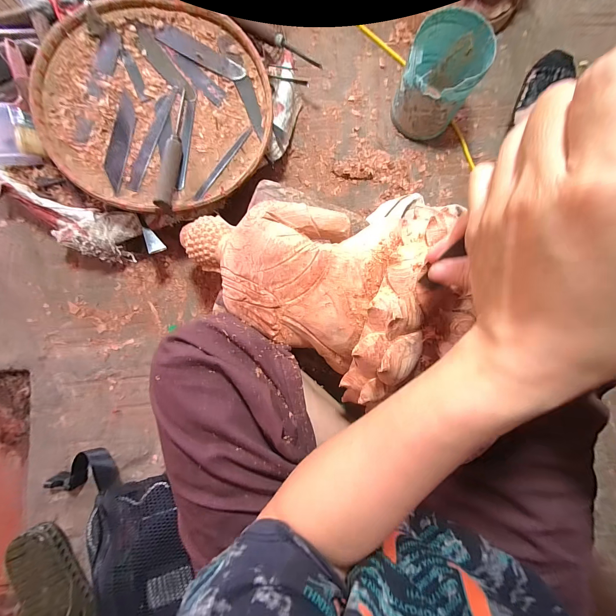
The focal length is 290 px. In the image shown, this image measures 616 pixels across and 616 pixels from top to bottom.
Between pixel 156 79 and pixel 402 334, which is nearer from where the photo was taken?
pixel 402 334

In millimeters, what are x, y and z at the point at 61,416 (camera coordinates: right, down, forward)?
(-377, 166, 438)

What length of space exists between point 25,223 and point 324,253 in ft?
1.719

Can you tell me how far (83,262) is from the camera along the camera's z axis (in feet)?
1.554

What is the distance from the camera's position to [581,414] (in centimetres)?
23.0

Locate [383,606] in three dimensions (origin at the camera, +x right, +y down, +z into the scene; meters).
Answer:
(0.049, 0.194, 0.186)

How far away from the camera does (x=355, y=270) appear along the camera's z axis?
266 mm

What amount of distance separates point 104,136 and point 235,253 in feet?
0.880

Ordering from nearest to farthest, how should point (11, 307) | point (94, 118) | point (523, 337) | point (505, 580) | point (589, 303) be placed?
point (589, 303) → point (523, 337) → point (505, 580) → point (94, 118) → point (11, 307)

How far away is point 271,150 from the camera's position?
1.394ft

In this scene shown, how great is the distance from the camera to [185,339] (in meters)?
0.272

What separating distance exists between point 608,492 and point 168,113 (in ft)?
2.818

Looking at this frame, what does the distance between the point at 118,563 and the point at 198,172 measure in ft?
1.613

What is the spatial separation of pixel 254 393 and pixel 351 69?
1.929ft

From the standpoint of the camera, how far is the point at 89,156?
37.9 cm

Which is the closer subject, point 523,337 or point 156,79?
point 523,337

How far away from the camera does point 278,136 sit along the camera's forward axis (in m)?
0.421

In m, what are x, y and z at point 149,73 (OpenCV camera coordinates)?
(-0.219, -0.324, 0.395)

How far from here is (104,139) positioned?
1.252 feet

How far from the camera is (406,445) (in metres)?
0.159

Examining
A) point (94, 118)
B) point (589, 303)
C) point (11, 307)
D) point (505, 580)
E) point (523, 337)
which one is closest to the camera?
point (589, 303)

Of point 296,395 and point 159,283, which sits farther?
point 159,283

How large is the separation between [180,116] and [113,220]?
17.2 centimetres
